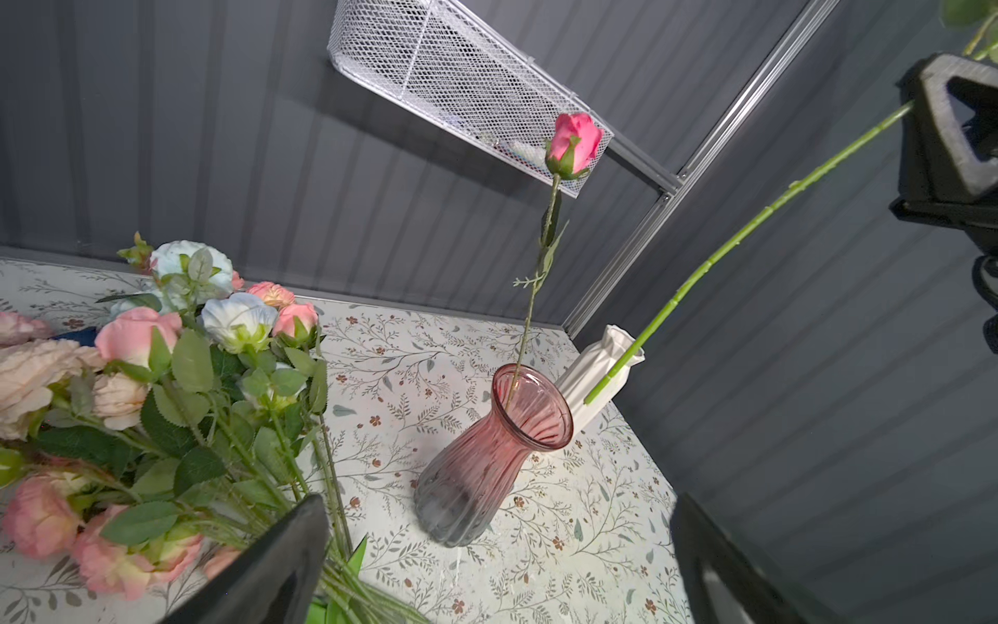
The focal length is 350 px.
fingertip proximity winner the tall coral rose seen at (122, 341) vs the pink vase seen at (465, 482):
The pink vase.
